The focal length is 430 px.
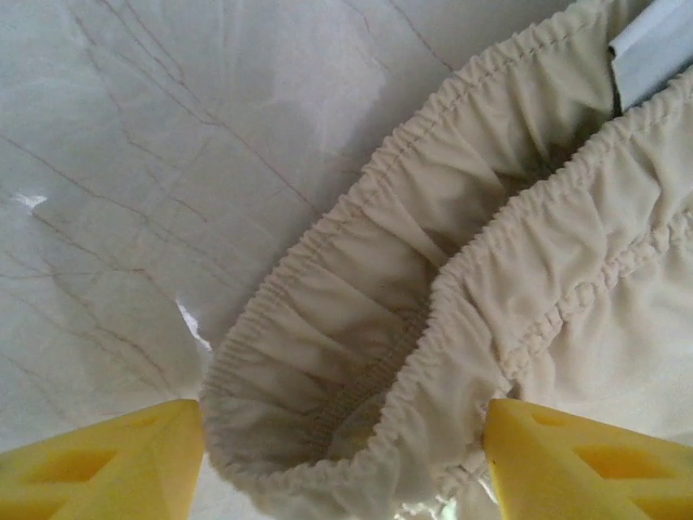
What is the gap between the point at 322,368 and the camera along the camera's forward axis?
0.338 ft

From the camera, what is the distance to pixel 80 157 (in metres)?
0.073

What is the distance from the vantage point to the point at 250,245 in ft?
0.292

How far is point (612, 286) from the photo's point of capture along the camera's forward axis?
0.117m

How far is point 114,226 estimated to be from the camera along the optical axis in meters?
0.079

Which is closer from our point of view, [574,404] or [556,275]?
[556,275]

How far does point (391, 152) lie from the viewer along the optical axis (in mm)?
89

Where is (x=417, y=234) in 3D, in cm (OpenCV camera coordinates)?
(1.8, -0.6, 9.7)

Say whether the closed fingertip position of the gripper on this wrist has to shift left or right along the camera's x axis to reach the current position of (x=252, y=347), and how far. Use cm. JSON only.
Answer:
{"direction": "left", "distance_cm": 2.1}

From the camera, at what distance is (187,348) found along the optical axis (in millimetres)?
95

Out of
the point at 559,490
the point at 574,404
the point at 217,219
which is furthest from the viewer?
the point at 574,404

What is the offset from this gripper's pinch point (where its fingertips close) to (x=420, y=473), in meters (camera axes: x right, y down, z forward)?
(0.017, 0.012, 0.001)

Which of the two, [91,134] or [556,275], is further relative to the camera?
[556,275]

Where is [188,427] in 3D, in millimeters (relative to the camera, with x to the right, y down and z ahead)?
(-31, 34, 86)

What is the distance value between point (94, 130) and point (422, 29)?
0.063 metres

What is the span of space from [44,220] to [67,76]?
2.5cm

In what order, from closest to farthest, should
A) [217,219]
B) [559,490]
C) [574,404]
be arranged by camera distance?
1. [559,490]
2. [217,219]
3. [574,404]

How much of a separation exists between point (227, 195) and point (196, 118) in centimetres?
1.5

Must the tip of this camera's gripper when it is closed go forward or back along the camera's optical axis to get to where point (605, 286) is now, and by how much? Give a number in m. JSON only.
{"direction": "forward", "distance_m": 0.023}

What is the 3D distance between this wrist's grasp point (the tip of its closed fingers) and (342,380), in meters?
0.014

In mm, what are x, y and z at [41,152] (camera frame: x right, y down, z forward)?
(-50, -18, 71)

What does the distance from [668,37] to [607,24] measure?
1.5cm

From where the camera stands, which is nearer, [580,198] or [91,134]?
[91,134]

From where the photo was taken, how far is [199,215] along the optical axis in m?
0.083

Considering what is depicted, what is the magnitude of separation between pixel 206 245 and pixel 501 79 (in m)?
0.071

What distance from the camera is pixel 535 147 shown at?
99 mm

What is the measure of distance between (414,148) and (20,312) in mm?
85
